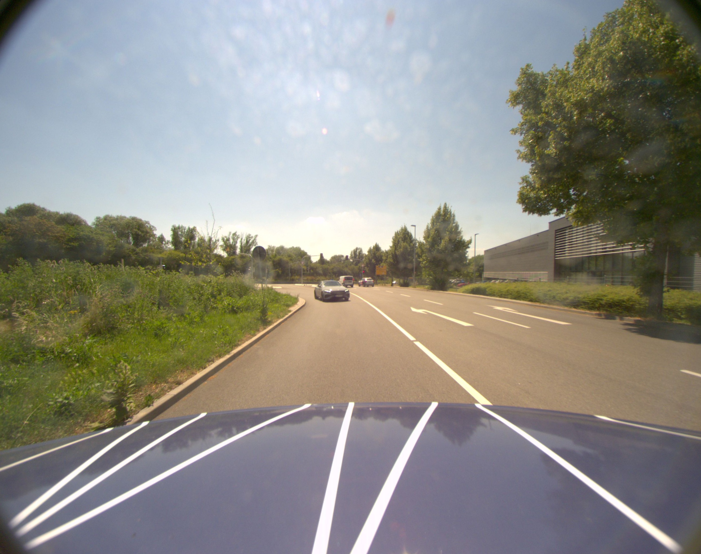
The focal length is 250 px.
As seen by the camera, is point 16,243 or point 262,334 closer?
point 262,334

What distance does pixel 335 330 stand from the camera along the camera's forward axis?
801 cm

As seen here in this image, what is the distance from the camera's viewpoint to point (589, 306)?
1302 cm

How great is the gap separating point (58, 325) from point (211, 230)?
6.81 meters

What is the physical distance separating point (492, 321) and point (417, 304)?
5625 mm

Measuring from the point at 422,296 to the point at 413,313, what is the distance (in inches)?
364

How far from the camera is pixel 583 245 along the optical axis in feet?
114

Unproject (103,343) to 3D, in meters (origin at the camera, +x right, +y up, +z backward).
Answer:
(-5.06, -1.29, -5.02)

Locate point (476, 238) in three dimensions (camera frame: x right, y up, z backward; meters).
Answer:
(15.42, 5.07, -30.55)

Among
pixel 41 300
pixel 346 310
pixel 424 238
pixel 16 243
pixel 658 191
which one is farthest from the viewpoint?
pixel 16 243

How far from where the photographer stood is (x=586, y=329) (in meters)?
7.22

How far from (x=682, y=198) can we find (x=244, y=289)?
1674cm

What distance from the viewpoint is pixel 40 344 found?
3889mm

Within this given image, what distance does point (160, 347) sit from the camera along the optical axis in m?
5.04

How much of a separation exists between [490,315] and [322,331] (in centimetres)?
681

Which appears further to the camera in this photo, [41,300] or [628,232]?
[628,232]

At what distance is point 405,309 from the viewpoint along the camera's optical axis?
12284 millimetres

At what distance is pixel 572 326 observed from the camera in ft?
24.5

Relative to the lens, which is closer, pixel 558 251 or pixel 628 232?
pixel 628 232

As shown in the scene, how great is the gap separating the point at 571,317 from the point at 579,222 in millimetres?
4355

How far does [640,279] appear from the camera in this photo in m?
7.65

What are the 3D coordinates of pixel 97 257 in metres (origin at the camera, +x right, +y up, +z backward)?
(-44.98, 3.90, -43.59)

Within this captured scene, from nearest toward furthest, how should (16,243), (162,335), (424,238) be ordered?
(162,335), (424,238), (16,243)
